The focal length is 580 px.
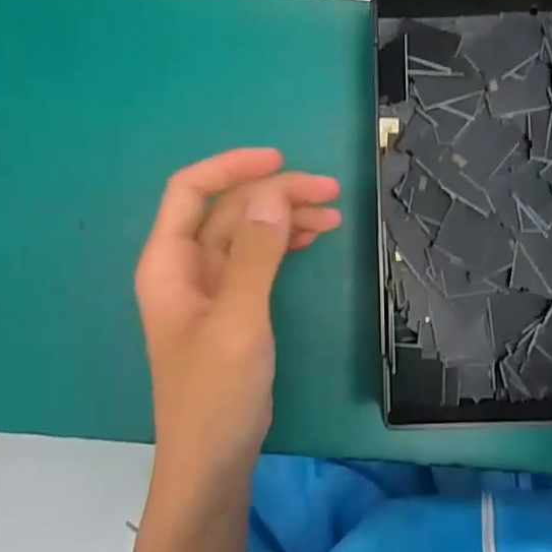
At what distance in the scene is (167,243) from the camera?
0.261m

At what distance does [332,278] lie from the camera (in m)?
0.369

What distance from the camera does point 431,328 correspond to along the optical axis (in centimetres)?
33.8

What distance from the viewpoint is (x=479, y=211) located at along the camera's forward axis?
331mm

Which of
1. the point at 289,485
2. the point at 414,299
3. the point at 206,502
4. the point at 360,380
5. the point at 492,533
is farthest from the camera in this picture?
the point at 289,485

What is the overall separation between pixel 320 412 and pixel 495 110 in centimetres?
21.9

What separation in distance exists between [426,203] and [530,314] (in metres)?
0.093

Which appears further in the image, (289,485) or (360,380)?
(289,485)

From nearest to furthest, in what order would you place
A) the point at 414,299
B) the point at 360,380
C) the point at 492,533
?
1. the point at 492,533
2. the point at 414,299
3. the point at 360,380

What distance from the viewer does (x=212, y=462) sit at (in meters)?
0.260

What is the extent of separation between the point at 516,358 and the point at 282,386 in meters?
0.142

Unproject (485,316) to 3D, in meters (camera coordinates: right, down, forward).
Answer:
(0.125, 0.022, 0.336)

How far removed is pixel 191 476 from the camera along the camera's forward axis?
0.859 feet

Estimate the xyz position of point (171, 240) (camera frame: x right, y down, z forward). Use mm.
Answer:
(-45, -18, 262)

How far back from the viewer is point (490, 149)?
337 mm

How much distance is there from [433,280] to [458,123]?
97 millimetres

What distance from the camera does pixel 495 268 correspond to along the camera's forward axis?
32.9cm

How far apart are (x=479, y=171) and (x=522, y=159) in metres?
0.028

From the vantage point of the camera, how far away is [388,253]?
335mm

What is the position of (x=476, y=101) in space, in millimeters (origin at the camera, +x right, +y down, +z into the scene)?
(126, -110, 339)

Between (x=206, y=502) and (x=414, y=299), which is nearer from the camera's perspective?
(x=206, y=502)

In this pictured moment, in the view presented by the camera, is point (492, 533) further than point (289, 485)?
No

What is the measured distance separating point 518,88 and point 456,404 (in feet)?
0.646
